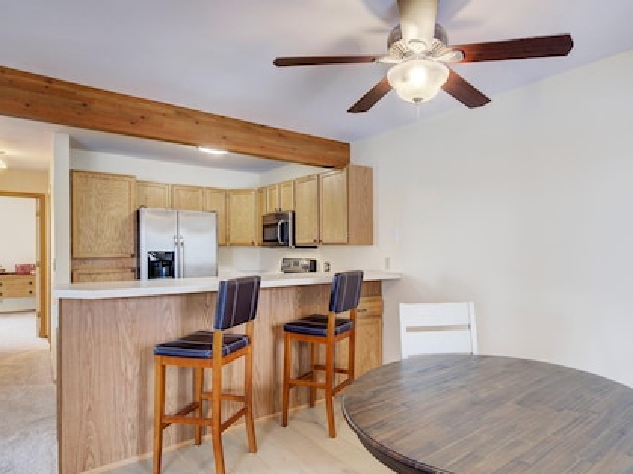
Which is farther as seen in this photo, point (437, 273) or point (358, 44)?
point (437, 273)

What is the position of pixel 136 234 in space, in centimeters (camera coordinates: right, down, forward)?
(-187, 0, 472)

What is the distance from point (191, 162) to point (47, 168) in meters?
2.06

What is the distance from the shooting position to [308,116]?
3.36 meters

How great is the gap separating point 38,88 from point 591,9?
3061 mm

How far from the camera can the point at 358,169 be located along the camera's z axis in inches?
151

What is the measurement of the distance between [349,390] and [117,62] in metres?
2.27

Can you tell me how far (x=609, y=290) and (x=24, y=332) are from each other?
24.7 feet

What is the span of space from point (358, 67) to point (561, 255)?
1.68 metres

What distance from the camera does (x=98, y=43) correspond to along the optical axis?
7.66ft

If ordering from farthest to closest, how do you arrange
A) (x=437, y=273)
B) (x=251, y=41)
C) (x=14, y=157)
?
1. (x=14, y=157)
2. (x=437, y=273)
3. (x=251, y=41)

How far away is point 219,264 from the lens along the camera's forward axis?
19.2 ft

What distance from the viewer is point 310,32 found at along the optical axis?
207cm

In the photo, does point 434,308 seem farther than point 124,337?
No

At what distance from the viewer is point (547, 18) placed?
179 cm

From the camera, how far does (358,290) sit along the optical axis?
9.63 feet

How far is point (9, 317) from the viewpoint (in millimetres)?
8044

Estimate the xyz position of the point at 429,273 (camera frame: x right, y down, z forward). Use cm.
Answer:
(97, 31, 322)

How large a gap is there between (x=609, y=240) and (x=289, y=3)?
2.05 meters

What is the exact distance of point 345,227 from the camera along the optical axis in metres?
3.80

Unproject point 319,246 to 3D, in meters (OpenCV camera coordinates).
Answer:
(0.08, 0.13, 4.71)

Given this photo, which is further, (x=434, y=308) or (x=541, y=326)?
(x=541, y=326)

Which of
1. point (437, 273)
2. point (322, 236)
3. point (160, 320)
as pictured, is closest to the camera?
point (160, 320)
